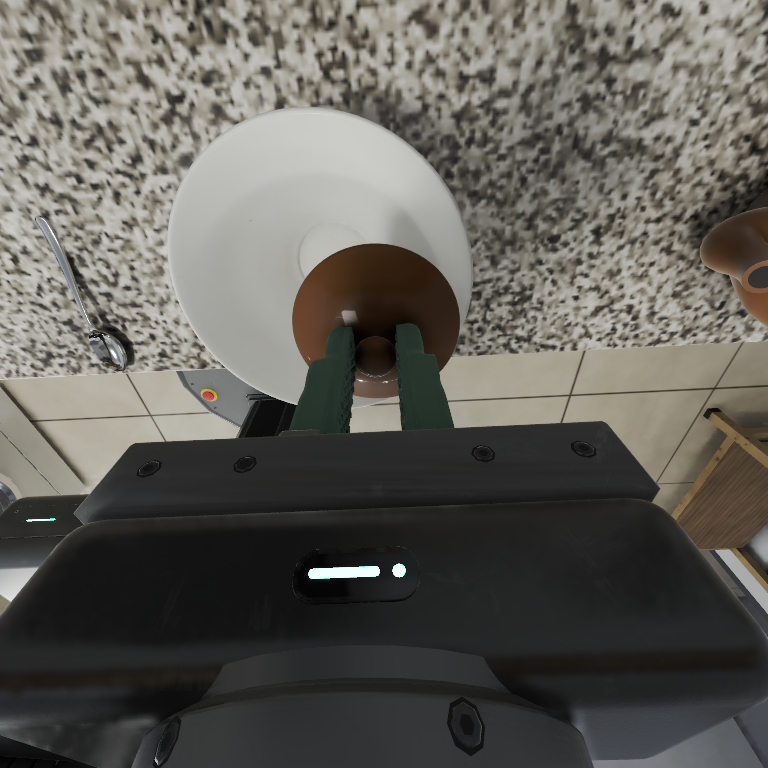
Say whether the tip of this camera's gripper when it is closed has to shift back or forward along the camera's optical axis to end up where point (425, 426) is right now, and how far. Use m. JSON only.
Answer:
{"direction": "back", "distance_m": 0.066}

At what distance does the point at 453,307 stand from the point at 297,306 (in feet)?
0.249

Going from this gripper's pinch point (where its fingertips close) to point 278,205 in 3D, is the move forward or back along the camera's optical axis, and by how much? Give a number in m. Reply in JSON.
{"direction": "forward", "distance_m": 0.069}

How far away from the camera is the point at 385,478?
6.7cm

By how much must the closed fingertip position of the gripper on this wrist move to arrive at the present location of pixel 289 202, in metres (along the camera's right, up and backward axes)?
(-0.061, 0.106, -0.071)

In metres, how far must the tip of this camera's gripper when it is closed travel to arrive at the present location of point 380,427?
1.294

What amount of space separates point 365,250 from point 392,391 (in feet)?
0.252

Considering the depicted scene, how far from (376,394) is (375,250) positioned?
0.078 metres

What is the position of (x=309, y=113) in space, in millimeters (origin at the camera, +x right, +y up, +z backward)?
(-36, 132, -167)

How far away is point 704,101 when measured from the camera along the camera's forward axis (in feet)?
0.761

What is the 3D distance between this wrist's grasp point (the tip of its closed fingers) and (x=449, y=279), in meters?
0.095

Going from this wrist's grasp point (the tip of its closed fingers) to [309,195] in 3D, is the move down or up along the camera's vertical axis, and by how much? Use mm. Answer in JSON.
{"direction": "up", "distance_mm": 110}

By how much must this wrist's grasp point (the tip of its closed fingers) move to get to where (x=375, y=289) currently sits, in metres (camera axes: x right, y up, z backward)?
(0.000, 0.024, 0.009)

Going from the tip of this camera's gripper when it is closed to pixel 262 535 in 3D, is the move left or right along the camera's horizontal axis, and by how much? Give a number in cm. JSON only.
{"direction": "left", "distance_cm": 1.7}

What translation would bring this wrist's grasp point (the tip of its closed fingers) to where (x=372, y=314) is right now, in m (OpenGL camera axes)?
(-0.001, 0.013, 0.005)

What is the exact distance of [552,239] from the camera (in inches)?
11.09

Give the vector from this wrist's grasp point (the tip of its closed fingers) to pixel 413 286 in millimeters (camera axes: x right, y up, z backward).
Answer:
(18, 25, 7)

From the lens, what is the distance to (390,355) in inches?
5.86

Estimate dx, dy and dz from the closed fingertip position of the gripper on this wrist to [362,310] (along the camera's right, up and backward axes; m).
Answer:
(-0.006, 0.015, 0.006)

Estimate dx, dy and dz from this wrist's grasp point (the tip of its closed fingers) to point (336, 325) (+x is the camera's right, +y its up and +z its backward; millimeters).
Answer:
(-19, 9, 1)
